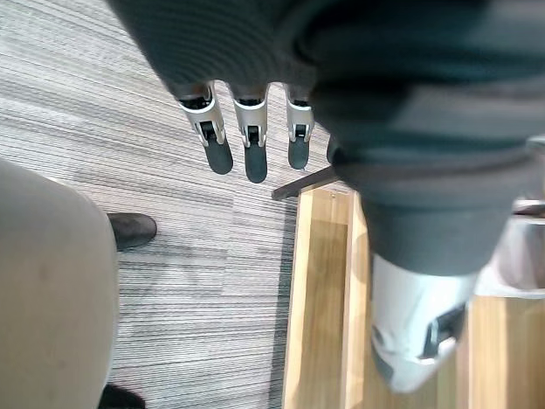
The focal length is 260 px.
Q1. Farther one, the spot at pixel (x=2, y=214) or the spot at pixel (x=513, y=336)?
A1. the spot at pixel (x=513, y=336)

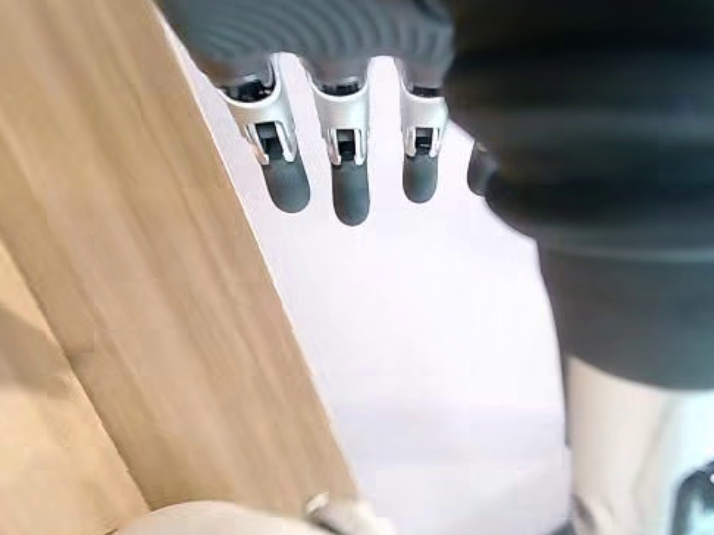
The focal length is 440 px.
Q2. Farther one, the spot at pixel (x=373, y=52) or the spot at pixel (x=110, y=34)?
A2. the spot at pixel (x=110, y=34)

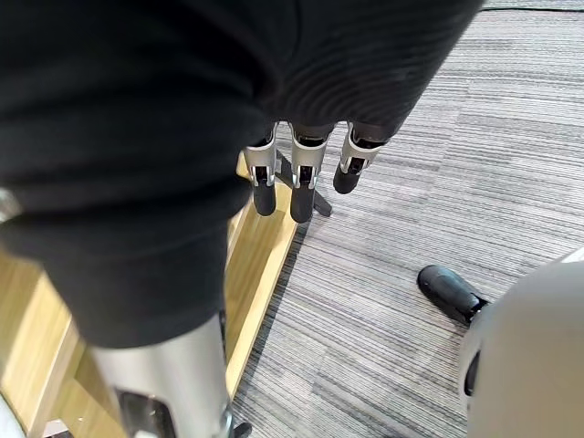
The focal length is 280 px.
Q3. Farther one, the spot at pixel (x=336, y=411) or the spot at pixel (x=581, y=303)?
A3. the spot at pixel (x=336, y=411)

